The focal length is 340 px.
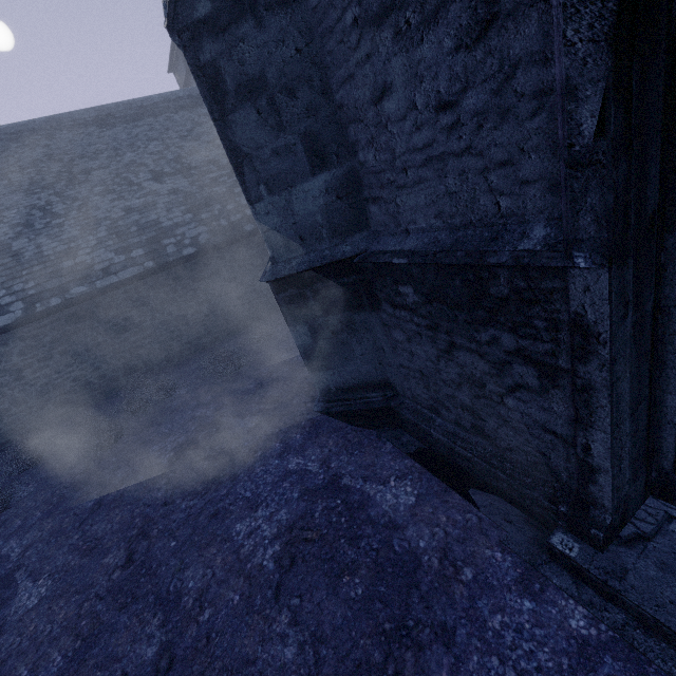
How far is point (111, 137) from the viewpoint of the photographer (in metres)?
12.8

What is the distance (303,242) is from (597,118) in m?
2.95

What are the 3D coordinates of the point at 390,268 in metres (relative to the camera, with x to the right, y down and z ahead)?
(0.51, -0.67, 3.28)

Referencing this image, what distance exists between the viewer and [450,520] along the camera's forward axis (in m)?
3.29

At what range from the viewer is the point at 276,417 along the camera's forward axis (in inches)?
235

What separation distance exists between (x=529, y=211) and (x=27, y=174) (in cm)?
1548

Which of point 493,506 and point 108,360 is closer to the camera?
point 493,506

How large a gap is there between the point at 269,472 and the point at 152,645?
2027mm

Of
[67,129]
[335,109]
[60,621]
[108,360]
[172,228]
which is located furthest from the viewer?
[67,129]

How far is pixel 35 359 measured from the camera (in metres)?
9.06

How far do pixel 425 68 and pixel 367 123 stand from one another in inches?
30.1

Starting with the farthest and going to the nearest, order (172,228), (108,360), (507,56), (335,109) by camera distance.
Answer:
(172,228), (108,360), (335,109), (507,56)

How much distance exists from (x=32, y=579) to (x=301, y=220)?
19.0 feet

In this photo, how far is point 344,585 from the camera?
10.1ft

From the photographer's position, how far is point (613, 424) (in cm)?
211

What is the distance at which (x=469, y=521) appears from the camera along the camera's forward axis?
3.22 meters

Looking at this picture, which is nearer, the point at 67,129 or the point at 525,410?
the point at 525,410

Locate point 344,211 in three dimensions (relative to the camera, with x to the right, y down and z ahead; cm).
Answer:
(7, -137, 368)

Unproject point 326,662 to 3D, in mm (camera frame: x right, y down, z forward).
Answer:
(-86, 2511, 2613)

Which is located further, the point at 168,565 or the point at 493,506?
the point at 168,565

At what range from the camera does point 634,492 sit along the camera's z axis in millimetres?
2529

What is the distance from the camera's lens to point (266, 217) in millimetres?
3955

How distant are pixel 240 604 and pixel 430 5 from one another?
4968mm
